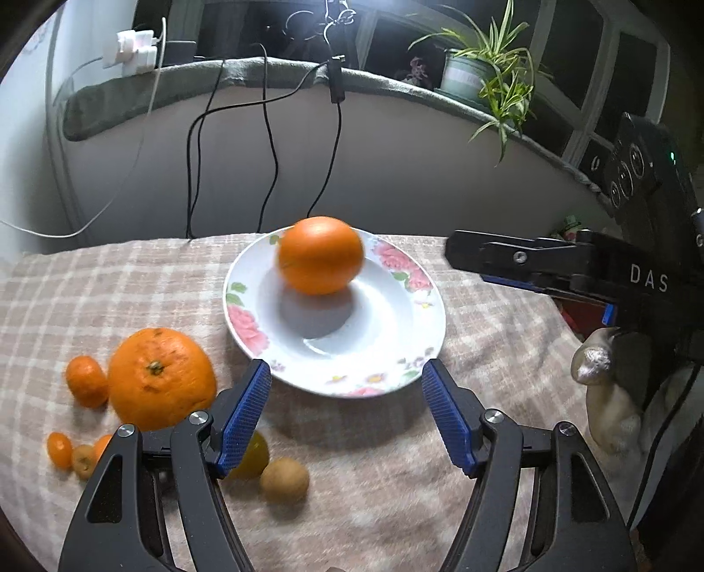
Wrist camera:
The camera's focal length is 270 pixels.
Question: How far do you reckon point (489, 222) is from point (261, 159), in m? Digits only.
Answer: 0.501

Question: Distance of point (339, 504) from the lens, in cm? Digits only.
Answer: 12.8

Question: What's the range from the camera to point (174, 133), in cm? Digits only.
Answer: 27.9

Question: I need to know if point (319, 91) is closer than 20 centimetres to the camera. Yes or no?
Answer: No

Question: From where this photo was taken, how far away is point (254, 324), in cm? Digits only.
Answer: 18.4

